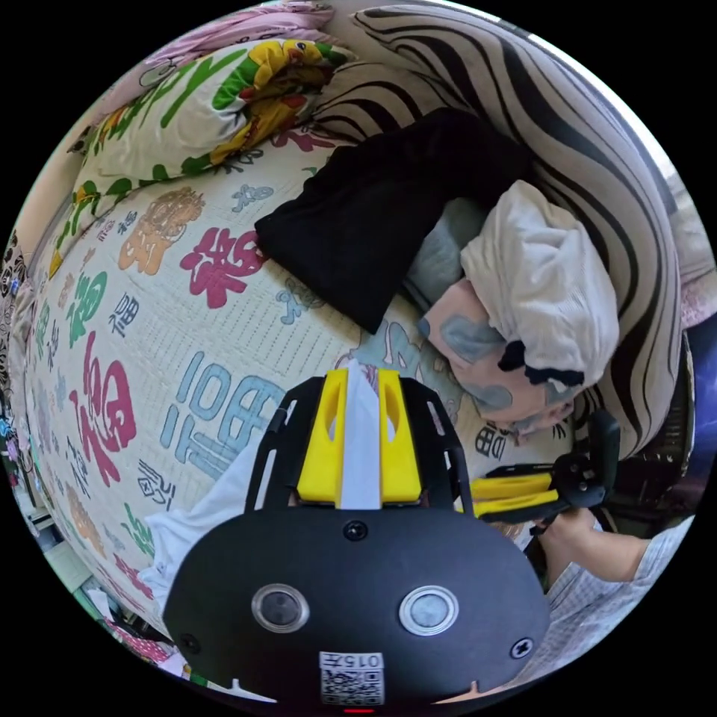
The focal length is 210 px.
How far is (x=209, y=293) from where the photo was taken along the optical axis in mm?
263

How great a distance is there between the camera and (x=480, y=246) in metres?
0.227

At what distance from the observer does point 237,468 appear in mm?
230

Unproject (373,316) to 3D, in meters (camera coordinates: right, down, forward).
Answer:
(0.014, -0.067, 0.275)

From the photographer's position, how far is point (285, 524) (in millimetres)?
45

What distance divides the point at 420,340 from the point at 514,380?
16.4cm

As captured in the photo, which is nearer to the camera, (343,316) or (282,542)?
(282,542)

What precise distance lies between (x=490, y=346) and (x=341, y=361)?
0.706 feet

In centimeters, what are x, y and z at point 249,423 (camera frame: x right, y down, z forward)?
(-15.3, 7.8, 25.5)

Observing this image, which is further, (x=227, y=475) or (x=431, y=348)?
(x=431, y=348)

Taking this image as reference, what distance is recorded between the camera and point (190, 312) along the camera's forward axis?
0.827 ft

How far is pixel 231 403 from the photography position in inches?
9.94

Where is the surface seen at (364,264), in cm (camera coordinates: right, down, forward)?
(0.3, -13.4, 25.8)

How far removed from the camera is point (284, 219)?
0.262m

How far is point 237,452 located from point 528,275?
420mm

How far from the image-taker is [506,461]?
0.349 meters

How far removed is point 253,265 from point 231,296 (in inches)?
2.44

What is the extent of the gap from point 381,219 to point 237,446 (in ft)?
1.208

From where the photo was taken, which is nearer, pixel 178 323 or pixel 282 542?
pixel 282 542

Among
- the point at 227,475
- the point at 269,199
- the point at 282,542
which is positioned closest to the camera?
the point at 282,542

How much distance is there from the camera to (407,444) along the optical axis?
3.00 inches

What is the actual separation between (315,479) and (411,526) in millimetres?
35

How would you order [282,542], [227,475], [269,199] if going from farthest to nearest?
[269,199]
[227,475]
[282,542]
